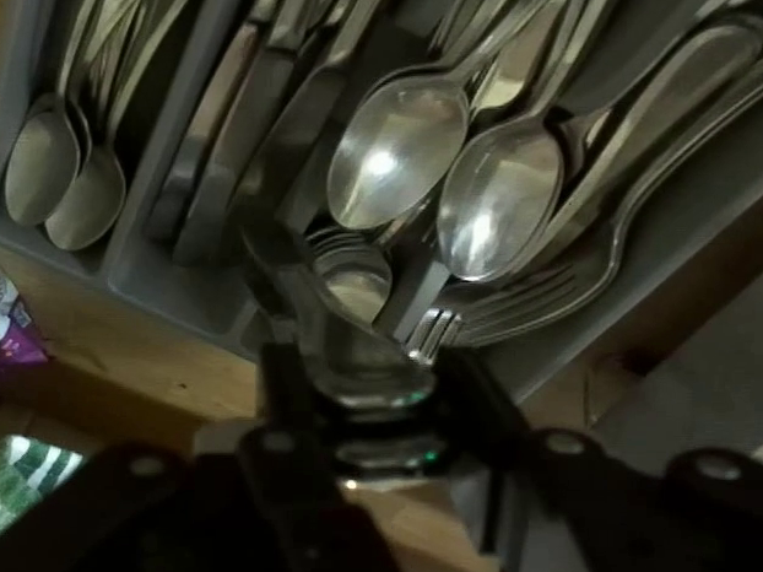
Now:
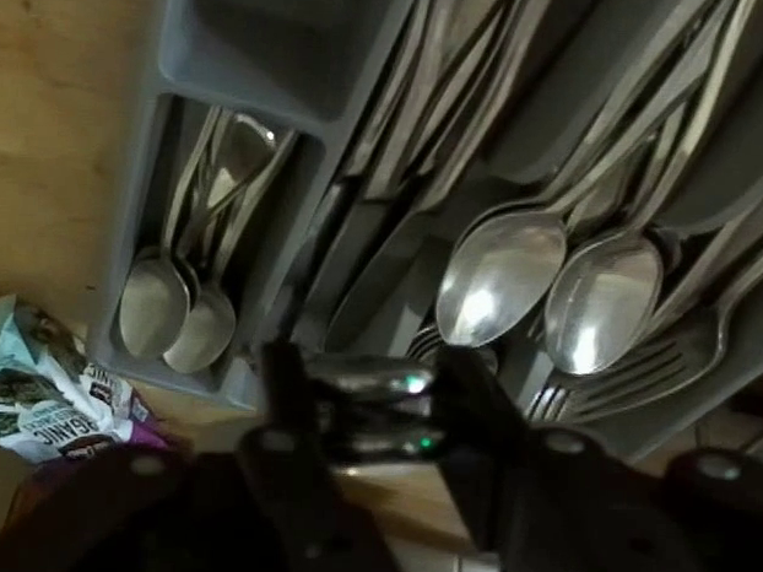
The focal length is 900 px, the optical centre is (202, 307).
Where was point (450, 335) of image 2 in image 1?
[341, 213]
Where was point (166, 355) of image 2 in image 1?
[47, 223]
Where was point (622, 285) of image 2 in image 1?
[523, 177]
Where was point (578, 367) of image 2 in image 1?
[473, 272]
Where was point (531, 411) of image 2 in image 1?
[419, 335]
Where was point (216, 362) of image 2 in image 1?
[100, 240]
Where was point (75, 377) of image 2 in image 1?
out of view
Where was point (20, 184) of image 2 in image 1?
out of view
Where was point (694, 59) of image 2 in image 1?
out of view
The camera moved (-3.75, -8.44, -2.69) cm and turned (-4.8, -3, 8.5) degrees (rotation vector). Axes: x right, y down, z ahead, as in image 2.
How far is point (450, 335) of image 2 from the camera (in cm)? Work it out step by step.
Same point in image 1: (341, 213)
Lens distortion: small
With the camera's turn undone = (341, 213) rotated by (4.8, 3, -8.5) degrees = (370, 111)
Shift in y = 111 - 335 = -224 px
Pixels from centre = 111 - 307 = -196 px
Depth = (focal length · move down - pixels from centre · move ahead) / shift = (900 · (-8.44) - (-196) · (-2.69)) / (-224) = (-7596 - 527.24) / (-224) = -8123.24 / (-224) = 36.3 cm
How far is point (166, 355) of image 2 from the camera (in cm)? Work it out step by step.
Same point in image 1: (47, 223)
Lens distortion: small
With the camera's turn undone = (47, 223) rotated by (4.8, 3, -8.5) degrees = (77, 168)
Shift in y = 168 - 355 = -187 px
Pixels from centre = 168 - 307 = -139 px
Depth = (focal length · move down - pixels from centre · move ahead) / shift = (900 · (-8.44) - (-139) · (-2.69)) / (-187) = (-7596 - 373.91) / (-187) = -7969.91 / (-187) = 42.6 cm
